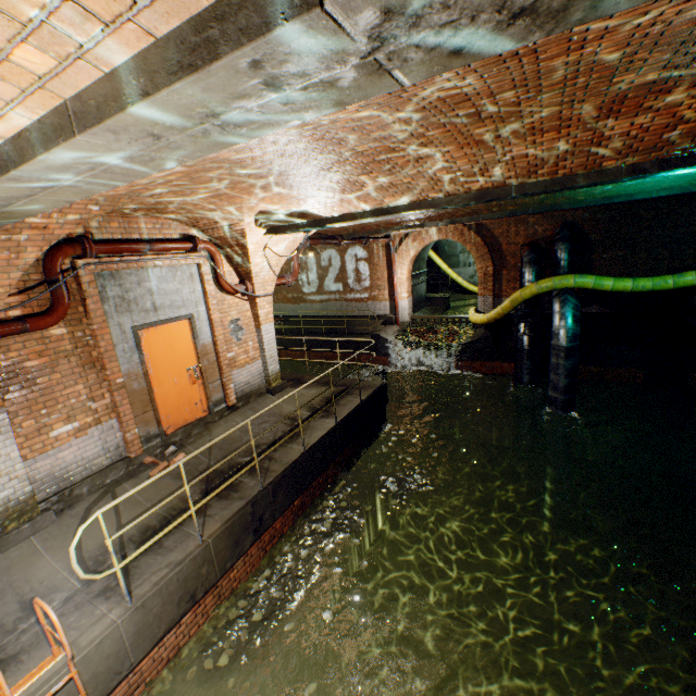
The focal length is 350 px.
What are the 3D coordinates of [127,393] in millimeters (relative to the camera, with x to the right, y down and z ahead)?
(-3834, 786, 6059)

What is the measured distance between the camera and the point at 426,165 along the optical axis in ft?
14.4

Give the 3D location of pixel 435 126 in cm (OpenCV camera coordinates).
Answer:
(81, -206, 323)

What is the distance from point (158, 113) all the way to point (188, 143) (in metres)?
0.34

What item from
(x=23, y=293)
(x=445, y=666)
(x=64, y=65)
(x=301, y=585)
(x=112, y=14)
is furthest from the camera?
(x=445, y=666)

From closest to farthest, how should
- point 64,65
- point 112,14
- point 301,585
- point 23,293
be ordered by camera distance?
point 112,14, point 64,65, point 23,293, point 301,585

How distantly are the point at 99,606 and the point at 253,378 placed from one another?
5225 millimetres

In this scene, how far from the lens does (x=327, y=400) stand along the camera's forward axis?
9.15 m

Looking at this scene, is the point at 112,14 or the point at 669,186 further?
the point at 669,186

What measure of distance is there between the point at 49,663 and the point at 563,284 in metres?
12.9

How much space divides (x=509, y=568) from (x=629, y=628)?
2675mm

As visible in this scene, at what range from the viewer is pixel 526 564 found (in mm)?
10008

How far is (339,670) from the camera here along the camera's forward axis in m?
7.32

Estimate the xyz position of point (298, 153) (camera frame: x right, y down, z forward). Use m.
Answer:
(-0.51, -2.00, 3.59)

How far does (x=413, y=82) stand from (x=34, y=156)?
179cm

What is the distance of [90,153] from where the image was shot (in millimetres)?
1659

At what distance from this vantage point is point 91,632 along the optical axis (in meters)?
3.83

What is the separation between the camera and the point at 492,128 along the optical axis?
3.44 meters

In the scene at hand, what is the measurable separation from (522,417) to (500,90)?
1179 cm

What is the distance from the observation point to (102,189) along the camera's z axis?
232 centimetres

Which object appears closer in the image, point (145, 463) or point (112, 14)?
point (112, 14)

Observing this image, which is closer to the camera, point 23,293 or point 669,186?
point 23,293

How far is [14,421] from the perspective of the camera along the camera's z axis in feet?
15.9
